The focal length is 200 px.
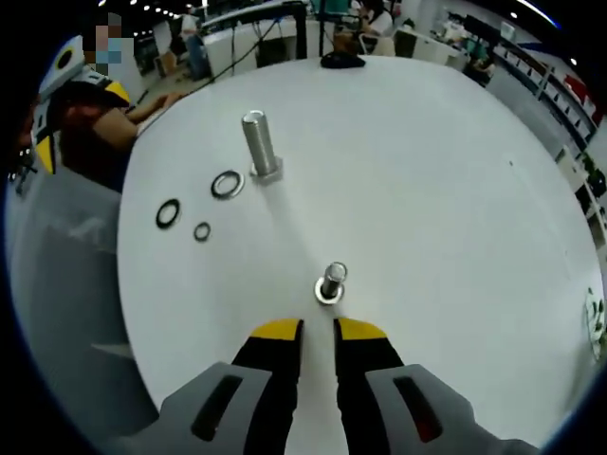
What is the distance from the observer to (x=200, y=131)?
234 mm

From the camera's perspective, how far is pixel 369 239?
0.154 metres

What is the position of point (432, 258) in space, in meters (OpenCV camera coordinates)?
(0.102, 0.023, 0.145)

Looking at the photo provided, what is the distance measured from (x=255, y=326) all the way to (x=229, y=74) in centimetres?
227.2

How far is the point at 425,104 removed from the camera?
0.265m

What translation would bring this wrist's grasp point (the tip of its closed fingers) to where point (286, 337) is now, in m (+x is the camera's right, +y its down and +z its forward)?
(-0.015, -0.013, -0.043)

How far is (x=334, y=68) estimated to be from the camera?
0.329 metres

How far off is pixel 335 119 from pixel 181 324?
0.906 ft

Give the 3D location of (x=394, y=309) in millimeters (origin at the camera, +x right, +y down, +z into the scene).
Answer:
(61, 57, 129)

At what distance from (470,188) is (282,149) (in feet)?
0.740

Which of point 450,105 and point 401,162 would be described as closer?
point 401,162

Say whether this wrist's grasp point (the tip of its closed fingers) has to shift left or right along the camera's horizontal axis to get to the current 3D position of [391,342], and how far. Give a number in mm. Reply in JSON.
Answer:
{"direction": "right", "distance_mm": 53}

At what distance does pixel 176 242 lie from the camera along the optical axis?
158 millimetres

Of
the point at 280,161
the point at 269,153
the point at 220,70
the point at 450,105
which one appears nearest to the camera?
the point at 269,153

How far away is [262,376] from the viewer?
0.053 m

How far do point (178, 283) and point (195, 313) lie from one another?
0.102 ft

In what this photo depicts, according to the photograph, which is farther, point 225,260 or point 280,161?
point 280,161

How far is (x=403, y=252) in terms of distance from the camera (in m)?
0.148

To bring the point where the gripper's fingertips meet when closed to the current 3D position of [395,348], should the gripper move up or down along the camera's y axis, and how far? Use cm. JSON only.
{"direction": "down", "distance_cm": 2.2}

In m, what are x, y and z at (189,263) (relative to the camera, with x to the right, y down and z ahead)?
(-0.103, 0.028, 0.148)

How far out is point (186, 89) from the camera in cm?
214.8

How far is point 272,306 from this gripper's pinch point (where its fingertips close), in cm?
3.2

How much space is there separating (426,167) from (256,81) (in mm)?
347

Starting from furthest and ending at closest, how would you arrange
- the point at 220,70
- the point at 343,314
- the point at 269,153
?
the point at 220,70 → the point at 269,153 → the point at 343,314

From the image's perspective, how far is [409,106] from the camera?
255mm

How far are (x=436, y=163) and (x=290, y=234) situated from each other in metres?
0.188

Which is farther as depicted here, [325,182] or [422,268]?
[325,182]
